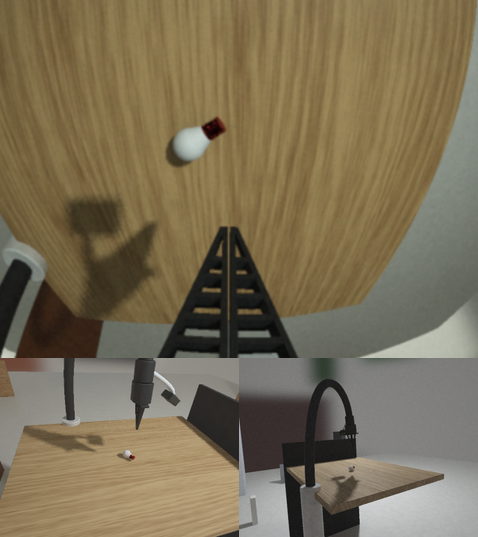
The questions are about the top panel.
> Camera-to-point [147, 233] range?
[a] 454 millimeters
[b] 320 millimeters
b
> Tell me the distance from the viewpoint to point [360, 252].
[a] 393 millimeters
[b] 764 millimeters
a
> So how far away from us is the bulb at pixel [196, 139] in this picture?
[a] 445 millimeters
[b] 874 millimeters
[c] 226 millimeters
c
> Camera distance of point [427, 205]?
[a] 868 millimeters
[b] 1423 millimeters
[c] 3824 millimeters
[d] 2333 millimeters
b
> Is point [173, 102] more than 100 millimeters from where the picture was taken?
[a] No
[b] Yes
b
